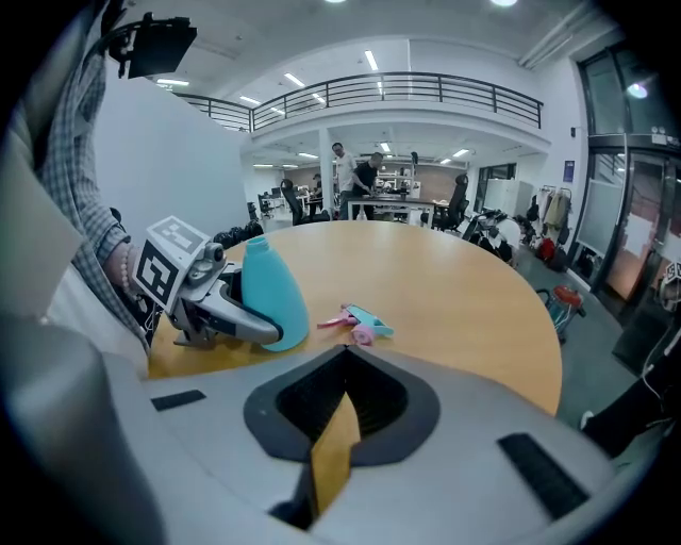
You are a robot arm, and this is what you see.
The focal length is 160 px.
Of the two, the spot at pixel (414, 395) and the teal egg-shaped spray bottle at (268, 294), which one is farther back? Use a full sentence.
Between the spot at pixel (414, 395) and the teal egg-shaped spray bottle at (268, 294), the object deeper in the scene is the teal egg-shaped spray bottle at (268, 294).
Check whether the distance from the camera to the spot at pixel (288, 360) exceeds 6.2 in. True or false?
False.
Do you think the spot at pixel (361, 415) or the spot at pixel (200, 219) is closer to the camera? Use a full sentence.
Between the spot at pixel (200, 219) and the spot at pixel (361, 415), the nearer to the camera turns out to be the spot at pixel (361, 415).
